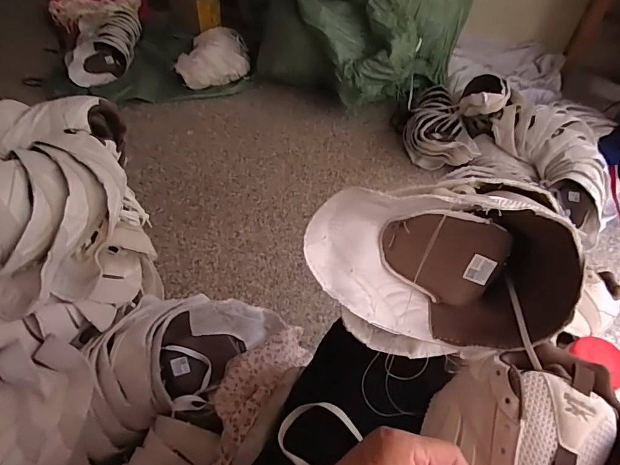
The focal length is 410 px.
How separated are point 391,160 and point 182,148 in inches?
25.44

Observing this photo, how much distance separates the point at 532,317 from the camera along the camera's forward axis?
1.221ft

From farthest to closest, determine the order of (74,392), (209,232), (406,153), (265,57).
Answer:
(265,57) → (406,153) → (209,232) → (74,392)

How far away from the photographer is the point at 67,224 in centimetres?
50.8

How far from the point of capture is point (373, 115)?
144.9cm

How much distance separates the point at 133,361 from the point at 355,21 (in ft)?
3.835

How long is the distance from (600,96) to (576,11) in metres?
0.393

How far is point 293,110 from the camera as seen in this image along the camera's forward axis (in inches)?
56.24

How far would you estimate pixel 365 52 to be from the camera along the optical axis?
4.271 ft

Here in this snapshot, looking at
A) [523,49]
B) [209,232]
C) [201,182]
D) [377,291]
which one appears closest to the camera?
[377,291]

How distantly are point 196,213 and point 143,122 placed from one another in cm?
46.7

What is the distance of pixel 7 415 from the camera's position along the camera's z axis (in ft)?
1.515

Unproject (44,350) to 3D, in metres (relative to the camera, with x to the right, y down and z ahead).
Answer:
(-0.330, 0.147, 0.514)

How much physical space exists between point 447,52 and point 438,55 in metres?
0.042

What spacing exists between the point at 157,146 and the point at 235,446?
1005 mm

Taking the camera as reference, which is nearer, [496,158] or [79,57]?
[496,158]

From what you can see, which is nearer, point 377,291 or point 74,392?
point 377,291

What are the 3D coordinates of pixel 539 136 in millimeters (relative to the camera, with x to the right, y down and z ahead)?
(600, -251, 1080)

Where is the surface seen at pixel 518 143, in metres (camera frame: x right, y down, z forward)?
(0.555, -0.237, 1.101)

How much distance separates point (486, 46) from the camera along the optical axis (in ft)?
6.313

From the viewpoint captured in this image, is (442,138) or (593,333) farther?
(442,138)

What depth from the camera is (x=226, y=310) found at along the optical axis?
67.2 cm

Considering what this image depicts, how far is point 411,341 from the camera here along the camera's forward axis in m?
0.384
